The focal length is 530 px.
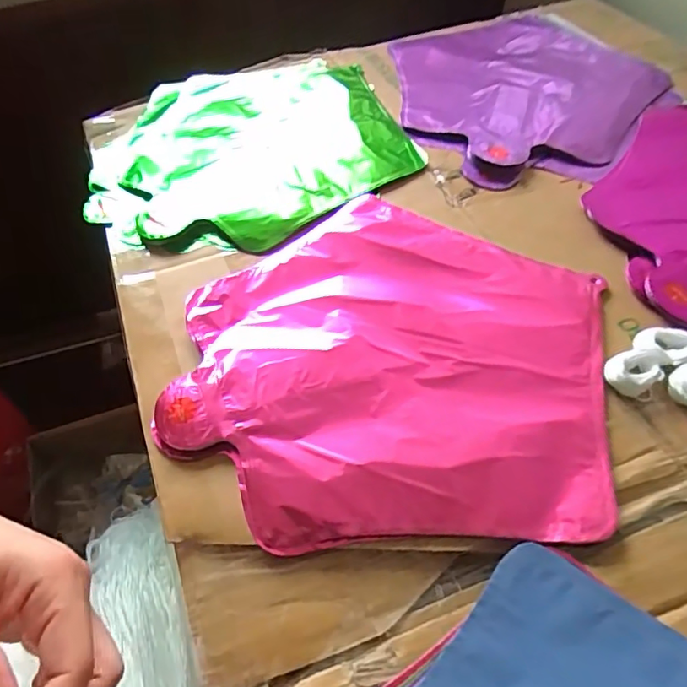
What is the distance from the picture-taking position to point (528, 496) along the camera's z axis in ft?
0.909

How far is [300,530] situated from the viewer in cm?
26.1

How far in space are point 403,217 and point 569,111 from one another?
0.204 m

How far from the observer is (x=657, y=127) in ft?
1.549

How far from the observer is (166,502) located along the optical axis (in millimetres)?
266

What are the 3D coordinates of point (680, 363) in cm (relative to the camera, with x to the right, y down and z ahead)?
(17.6, 0.8, 32.2)

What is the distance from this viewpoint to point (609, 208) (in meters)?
0.401

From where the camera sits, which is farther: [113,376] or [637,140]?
[113,376]

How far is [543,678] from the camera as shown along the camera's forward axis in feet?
0.787

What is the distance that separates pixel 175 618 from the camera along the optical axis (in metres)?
0.386

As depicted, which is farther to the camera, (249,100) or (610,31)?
(610,31)

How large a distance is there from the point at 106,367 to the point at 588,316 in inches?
46.60

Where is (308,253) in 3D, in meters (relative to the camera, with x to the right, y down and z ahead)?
(-0.026, -0.063, 0.363)

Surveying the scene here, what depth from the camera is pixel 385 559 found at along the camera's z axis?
26.3 centimetres

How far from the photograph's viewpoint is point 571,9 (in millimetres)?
616

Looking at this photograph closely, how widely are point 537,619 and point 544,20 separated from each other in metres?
0.594

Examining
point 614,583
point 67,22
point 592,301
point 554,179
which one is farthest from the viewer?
point 67,22

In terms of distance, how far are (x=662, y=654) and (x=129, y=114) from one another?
53.6 centimetres

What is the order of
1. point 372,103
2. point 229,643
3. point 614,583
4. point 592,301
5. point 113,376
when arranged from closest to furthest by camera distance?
1. point 229,643
2. point 614,583
3. point 592,301
4. point 372,103
5. point 113,376

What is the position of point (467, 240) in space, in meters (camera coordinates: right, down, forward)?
(0.080, -0.072, 0.375)

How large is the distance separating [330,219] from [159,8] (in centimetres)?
57.9

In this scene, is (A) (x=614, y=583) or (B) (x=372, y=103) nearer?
(A) (x=614, y=583)

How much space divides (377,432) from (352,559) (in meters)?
0.062
